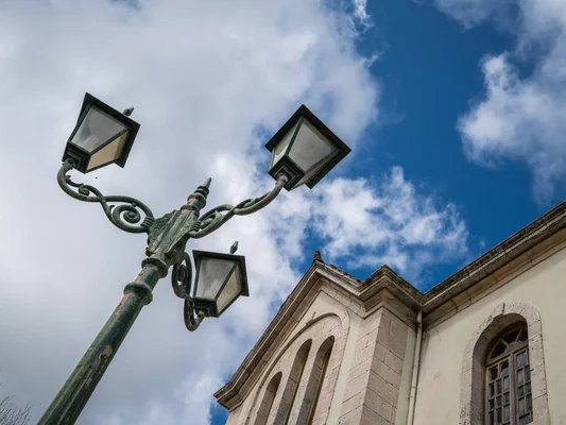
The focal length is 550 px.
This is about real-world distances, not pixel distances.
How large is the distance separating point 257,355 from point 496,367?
6.53 m

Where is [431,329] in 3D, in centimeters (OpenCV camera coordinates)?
(256, 202, 953)

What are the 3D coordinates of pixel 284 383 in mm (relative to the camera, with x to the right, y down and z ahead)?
(20, 3425, 11109)

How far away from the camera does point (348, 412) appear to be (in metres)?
8.13

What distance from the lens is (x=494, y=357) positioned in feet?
26.4

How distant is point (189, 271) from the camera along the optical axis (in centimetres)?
521

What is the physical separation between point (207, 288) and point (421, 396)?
4732mm

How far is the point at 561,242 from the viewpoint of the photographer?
8.03 metres

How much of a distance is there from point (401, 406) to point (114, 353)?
5729mm

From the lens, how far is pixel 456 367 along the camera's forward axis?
27.2 ft

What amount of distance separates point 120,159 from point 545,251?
6.19m

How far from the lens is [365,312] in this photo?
9.94 meters

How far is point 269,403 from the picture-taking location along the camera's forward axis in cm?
1176

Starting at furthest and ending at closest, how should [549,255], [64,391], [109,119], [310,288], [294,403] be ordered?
[310,288], [294,403], [549,255], [109,119], [64,391]

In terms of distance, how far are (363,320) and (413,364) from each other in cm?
121

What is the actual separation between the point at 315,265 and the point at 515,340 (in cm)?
551

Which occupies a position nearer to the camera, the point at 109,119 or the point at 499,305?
the point at 109,119

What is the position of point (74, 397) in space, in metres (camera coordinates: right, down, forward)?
(-1.35, 1.20, 3.58)

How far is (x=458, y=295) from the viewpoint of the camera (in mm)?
9214

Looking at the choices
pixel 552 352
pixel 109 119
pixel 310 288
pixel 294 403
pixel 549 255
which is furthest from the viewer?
pixel 310 288

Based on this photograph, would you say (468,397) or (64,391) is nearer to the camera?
(64,391)

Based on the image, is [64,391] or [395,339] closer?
[64,391]

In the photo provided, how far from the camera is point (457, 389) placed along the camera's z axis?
792 centimetres
